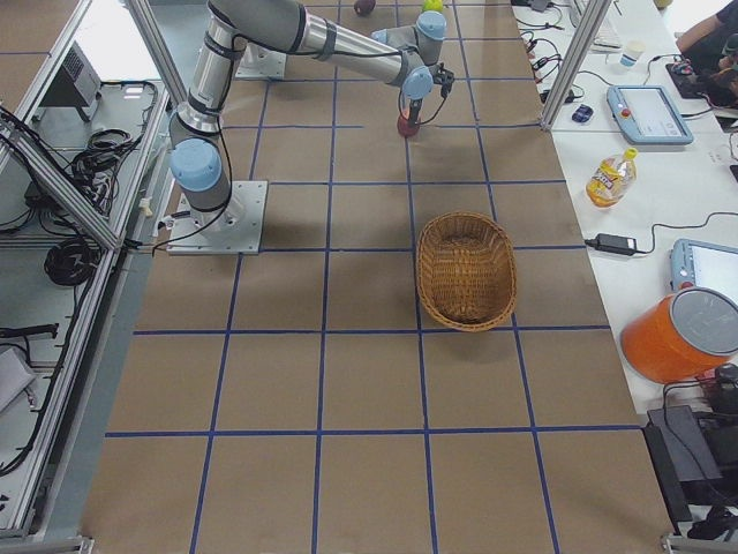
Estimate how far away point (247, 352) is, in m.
1.038
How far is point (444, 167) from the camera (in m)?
1.327
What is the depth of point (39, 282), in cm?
186.9
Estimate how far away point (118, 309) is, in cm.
197.7
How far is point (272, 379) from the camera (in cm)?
100.5
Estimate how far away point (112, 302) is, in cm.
198.1
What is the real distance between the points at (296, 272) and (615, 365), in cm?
82.4
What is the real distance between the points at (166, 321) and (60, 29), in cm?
138.2
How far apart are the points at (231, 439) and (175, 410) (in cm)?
15.0
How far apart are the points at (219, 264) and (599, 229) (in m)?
1.122
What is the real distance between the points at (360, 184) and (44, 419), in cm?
147.3
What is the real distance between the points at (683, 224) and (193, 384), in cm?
147.0
